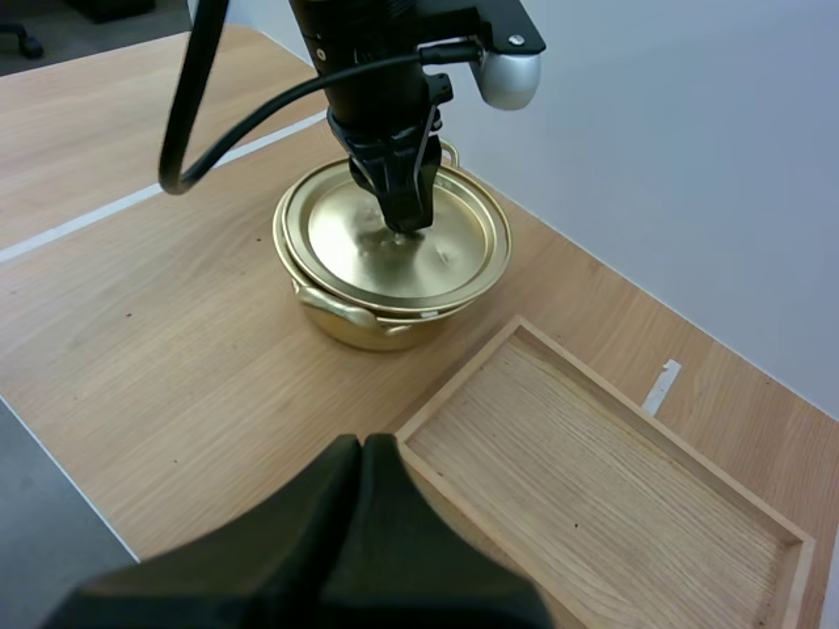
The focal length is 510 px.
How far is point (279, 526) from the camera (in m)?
0.071
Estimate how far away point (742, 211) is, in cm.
40.5
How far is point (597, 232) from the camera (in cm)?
50.3
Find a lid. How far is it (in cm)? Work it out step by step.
Position in the image: (438, 267)
Edge pixels: (283, 230), (508, 245)
Size in the image = √((508 - 283)² + (245 - 230)²) = 225 px
Physical size ≈ 16.6 cm
Distance from the camera = focal length · physical size / size in the image = 510 · 16.6 / 225 = 37.6 cm
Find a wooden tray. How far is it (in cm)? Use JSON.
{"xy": [543, 465], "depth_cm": 35.9}
